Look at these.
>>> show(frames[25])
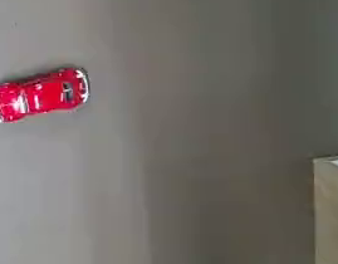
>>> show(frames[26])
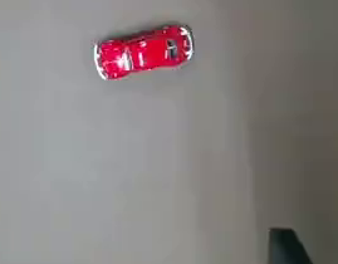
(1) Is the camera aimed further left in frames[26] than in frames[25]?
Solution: yes
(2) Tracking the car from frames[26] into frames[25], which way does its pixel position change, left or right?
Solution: left
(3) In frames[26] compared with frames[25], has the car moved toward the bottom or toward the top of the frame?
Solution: toward the top
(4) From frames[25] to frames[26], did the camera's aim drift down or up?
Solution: down
